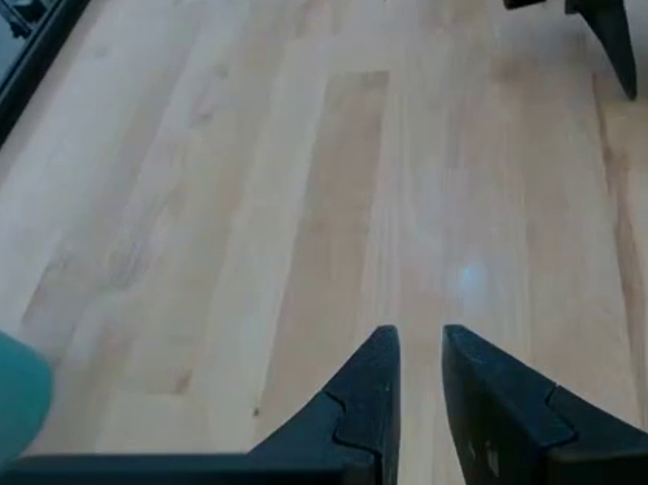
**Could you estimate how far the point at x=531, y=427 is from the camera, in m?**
0.060 m

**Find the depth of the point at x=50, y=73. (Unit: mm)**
514 mm

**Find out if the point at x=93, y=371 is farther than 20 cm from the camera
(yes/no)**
yes

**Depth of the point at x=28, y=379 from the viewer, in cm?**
30.1 cm

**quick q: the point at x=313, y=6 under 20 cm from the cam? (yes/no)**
no

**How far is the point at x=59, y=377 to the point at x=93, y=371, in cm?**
2.3 cm

